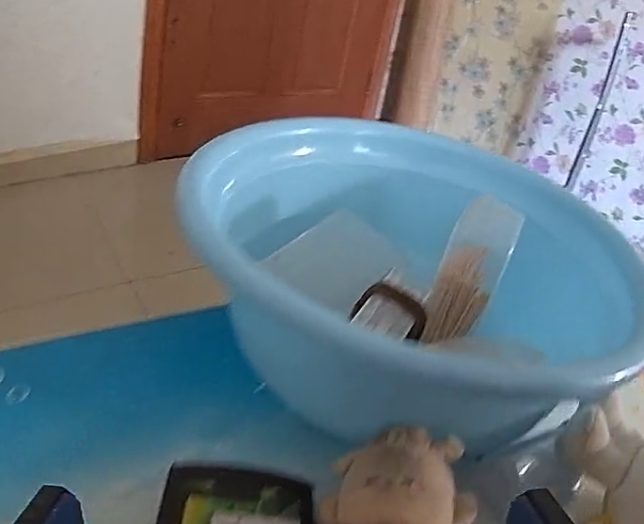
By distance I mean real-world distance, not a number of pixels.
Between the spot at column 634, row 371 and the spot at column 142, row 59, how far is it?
about 64.0 inches
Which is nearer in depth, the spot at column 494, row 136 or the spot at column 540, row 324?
the spot at column 540, row 324
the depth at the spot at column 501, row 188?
about 15.0 inches
